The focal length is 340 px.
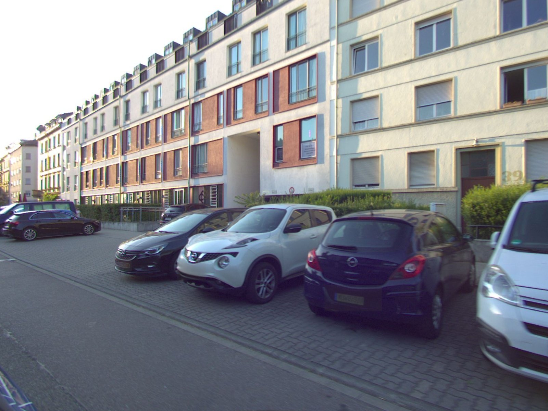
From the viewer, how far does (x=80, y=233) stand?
713 inches

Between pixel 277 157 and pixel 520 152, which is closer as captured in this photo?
pixel 520 152

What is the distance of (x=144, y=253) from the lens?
7000 mm

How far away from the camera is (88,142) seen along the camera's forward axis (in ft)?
154

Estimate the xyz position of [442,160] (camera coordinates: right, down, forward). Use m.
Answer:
(7.56, -1.97, 15.47)

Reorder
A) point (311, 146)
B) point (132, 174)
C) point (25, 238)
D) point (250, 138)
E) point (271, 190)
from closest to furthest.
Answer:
point (25, 238), point (311, 146), point (271, 190), point (250, 138), point (132, 174)

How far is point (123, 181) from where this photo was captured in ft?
128

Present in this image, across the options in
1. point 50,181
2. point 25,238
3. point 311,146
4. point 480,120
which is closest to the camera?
point 480,120

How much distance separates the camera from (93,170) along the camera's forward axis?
151 ft

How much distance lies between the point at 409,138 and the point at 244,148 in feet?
46.9

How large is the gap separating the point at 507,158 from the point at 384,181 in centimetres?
512

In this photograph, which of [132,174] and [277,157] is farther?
[132,174]

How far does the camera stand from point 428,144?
1585cm

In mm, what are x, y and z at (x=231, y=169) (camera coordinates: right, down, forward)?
(-3267, -2702, 26123)

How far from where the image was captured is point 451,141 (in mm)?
15243

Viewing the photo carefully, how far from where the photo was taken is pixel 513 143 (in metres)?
13.8

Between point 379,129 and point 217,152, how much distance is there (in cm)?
1342

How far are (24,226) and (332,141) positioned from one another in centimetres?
1610

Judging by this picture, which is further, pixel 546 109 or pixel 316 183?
pixel 316 183

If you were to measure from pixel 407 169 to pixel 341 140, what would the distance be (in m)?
3.96

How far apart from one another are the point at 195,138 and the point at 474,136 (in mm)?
20792

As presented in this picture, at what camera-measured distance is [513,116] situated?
1380 cm

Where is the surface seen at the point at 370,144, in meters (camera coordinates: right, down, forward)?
(4.99, -3.05, 17.71)
